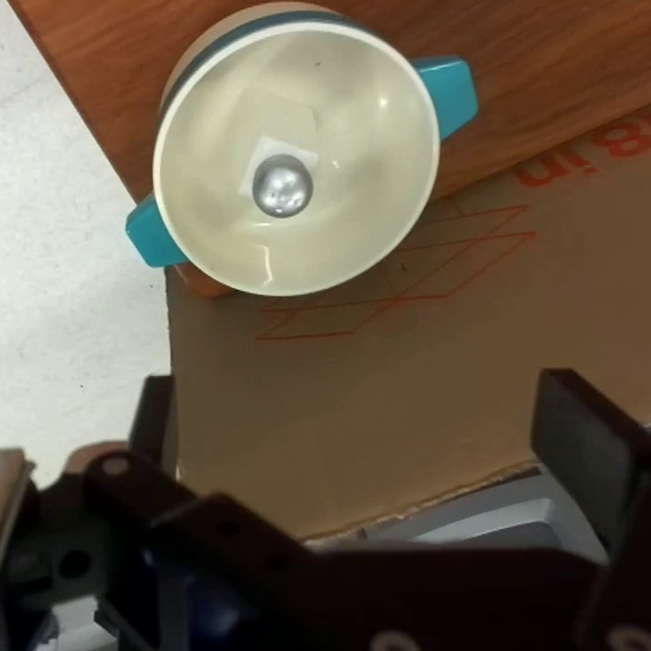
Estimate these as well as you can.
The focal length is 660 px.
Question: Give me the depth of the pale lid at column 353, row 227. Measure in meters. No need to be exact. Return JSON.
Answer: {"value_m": 0.31}

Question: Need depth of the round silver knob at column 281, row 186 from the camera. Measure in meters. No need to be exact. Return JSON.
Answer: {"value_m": 0.27}

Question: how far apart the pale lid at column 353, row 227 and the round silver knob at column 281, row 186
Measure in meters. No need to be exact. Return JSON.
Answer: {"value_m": 0.06}

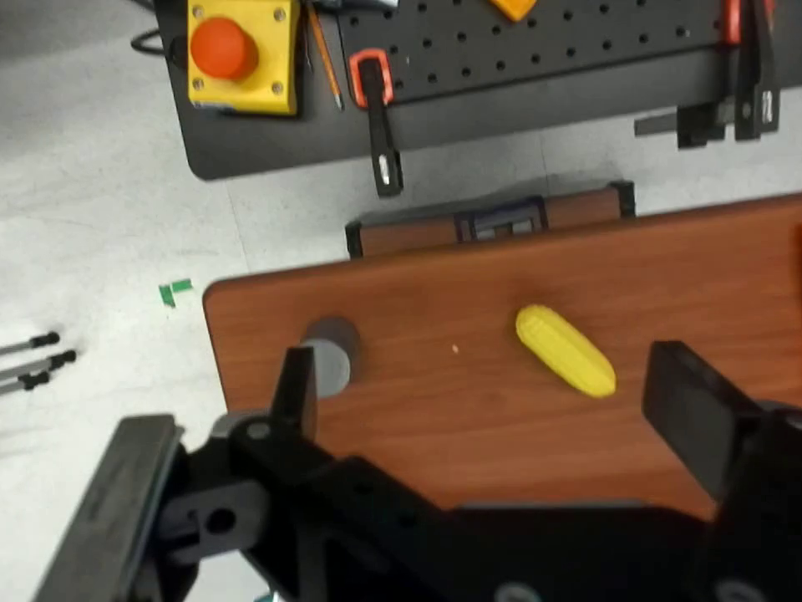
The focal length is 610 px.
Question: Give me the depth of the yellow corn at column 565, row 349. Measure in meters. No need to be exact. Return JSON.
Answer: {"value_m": 0.43}

